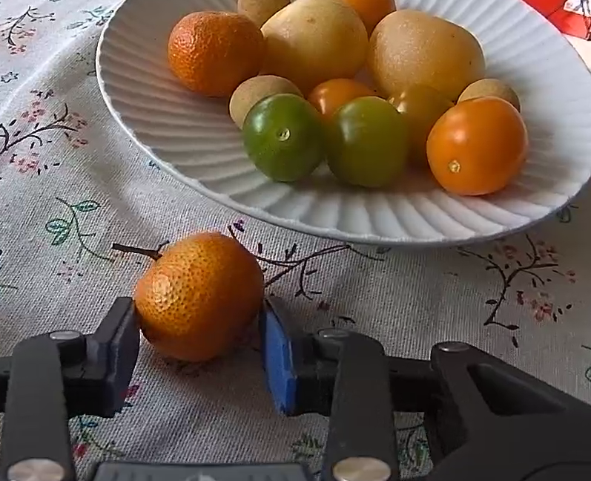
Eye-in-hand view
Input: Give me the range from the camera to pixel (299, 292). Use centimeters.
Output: Pixel (299, 292) sits about 18cm away.
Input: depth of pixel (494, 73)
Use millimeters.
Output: Somewhere near 234mm.
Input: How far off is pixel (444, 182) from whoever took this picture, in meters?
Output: Estimated at 0.17m.
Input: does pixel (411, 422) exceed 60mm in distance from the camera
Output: Yes
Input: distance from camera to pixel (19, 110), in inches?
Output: That's 8in.
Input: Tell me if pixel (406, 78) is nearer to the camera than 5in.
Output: No
